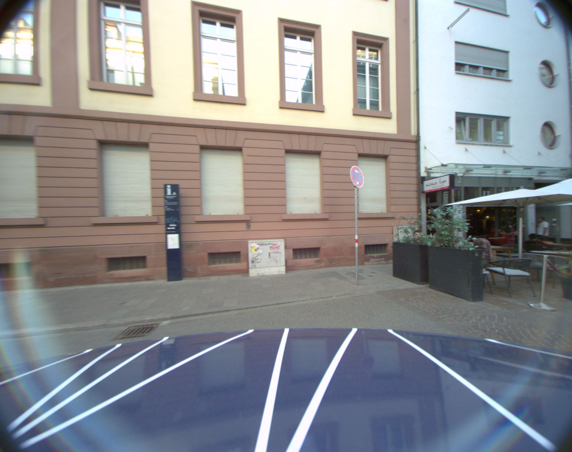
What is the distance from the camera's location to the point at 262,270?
6.20m

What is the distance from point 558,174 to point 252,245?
1433cm

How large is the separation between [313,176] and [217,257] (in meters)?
4.21

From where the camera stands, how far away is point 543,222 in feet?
31.9

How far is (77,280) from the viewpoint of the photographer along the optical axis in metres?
5.48

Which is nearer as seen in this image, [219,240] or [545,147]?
[219,240]

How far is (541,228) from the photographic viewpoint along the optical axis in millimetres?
9620

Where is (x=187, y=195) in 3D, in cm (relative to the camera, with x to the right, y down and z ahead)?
(-300, -98, 605)

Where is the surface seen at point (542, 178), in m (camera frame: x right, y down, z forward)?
(11.58, -2.26, 9.09)

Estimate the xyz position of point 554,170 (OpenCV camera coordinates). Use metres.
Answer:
(10.45, -2.25, 7.84)

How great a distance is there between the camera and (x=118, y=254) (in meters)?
5.66

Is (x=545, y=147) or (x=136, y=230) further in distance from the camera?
(x=545, y=147)

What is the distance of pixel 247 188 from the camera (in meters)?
6.42

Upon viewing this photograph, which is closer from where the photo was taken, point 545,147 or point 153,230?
point 153,230

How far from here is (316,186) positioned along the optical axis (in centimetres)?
712

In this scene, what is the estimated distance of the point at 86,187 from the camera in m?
5.52

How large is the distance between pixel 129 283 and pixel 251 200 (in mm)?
4200

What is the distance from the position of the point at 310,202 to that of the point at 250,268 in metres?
3.03

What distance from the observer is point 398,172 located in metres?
7.58

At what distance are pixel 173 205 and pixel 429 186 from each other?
8.78m

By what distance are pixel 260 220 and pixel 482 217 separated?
1210 centimetres
